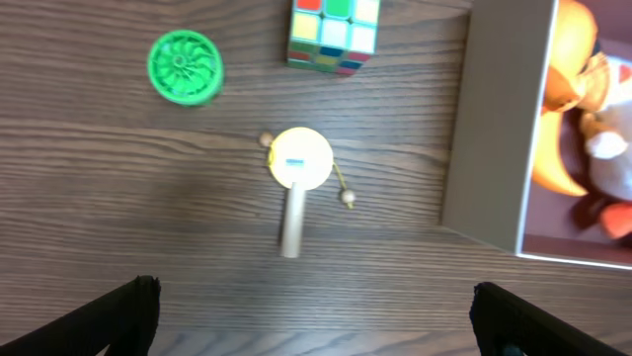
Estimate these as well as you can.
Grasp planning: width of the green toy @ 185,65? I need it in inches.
2.0 in
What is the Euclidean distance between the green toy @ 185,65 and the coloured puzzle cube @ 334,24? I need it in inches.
4.3 in
